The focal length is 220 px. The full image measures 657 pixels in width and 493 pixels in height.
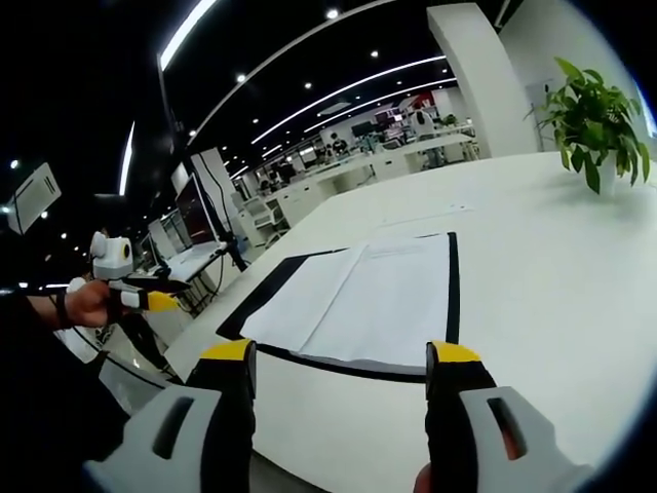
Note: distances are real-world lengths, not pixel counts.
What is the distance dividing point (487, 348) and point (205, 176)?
16.718 feet

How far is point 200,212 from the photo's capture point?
583 mm

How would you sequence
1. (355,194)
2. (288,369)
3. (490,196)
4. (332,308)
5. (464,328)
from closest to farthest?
(464,328), (288,369), (332,308), (490,196), (355,194)

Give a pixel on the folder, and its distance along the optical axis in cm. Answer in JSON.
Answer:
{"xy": [269, 293], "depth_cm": 50.4}

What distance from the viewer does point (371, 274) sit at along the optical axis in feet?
1.27

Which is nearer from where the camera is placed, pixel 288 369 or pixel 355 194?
pixel 288 369

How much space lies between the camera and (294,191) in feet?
9.39

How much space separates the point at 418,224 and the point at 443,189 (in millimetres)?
261

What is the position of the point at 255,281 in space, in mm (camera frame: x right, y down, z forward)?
(-241, 90, 607)

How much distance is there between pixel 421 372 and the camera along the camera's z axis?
19.2 centimetres

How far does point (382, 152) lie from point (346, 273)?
10.187 ft

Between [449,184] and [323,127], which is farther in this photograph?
[323,127]

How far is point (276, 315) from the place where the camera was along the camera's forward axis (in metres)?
0.39

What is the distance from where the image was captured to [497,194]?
0.47 metres

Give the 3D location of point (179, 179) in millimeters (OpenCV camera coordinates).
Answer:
(-3588, -1649, 3791)

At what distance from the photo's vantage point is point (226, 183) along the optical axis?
4281 mm

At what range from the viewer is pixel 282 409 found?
8.34 inches

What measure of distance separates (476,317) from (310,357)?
225 millimetres
